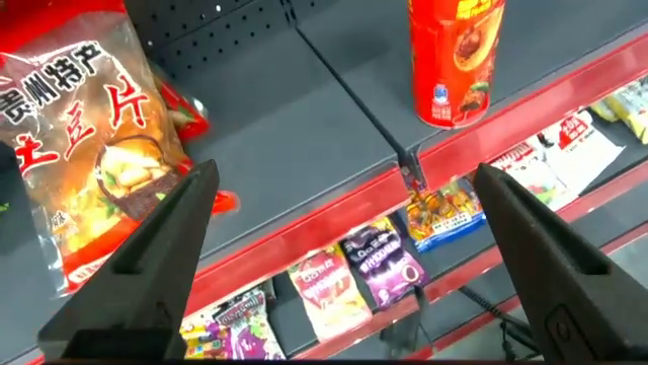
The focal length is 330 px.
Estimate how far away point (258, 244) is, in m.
0.29
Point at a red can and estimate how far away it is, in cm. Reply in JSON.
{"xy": [453, 24], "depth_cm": 22.0}
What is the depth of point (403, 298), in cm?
62.4
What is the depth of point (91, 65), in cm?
29.2
